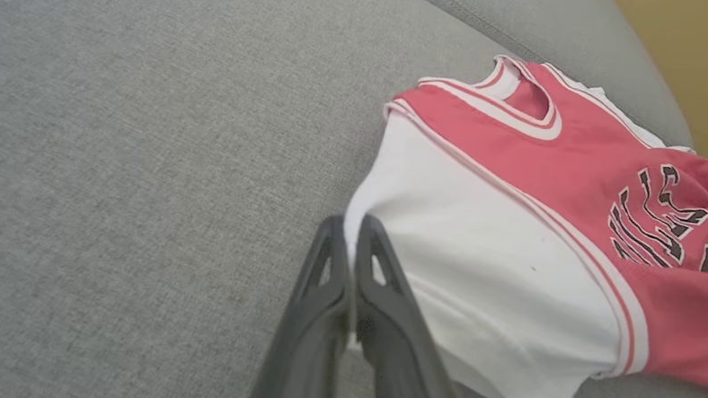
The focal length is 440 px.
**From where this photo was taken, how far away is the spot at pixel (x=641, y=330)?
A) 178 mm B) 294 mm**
A) 178 mm

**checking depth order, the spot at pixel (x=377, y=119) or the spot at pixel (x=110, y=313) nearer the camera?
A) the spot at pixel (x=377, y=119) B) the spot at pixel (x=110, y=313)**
B) the spot at pixel (x=110, y=313)

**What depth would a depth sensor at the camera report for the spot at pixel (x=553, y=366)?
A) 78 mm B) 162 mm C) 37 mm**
B) 162 mm

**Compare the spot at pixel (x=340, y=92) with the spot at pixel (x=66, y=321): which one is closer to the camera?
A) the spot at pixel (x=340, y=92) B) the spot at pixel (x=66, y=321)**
B) the spot at pixel (x=66, y=321)

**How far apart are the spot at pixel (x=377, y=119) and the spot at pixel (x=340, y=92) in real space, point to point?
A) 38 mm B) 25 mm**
B) 25 mm

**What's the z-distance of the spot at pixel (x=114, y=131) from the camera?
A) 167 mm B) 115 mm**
A) 167 mm

